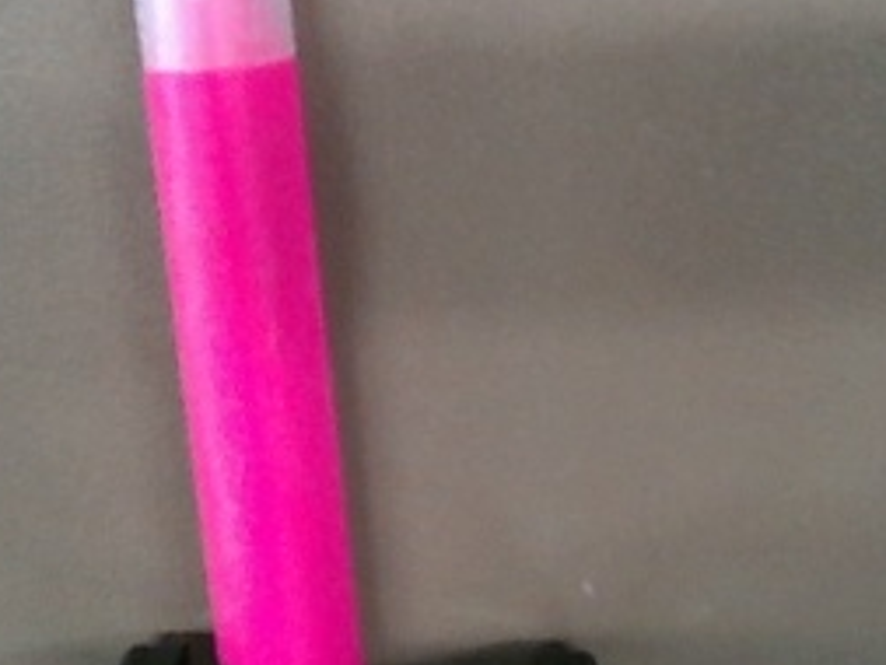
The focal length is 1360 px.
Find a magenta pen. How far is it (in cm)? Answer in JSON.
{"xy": [232, 512], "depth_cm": 14.0}
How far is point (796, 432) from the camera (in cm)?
14.9
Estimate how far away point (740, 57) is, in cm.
14.0
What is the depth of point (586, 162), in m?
0.14
